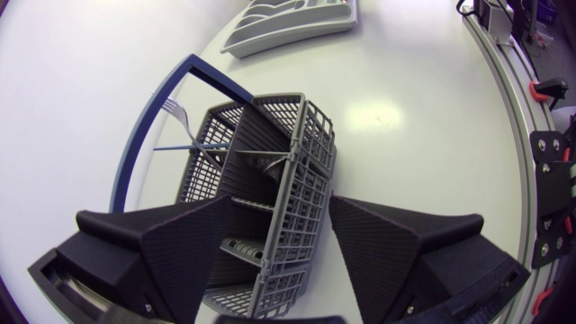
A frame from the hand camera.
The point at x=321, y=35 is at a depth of 0.39 m.
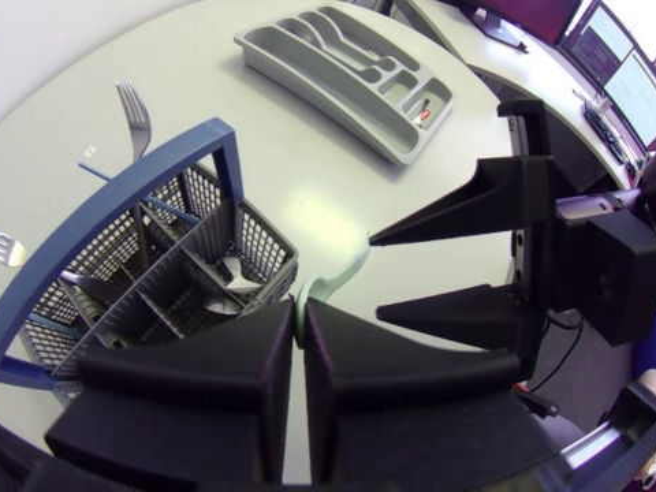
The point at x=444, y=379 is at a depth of 0.04 m.
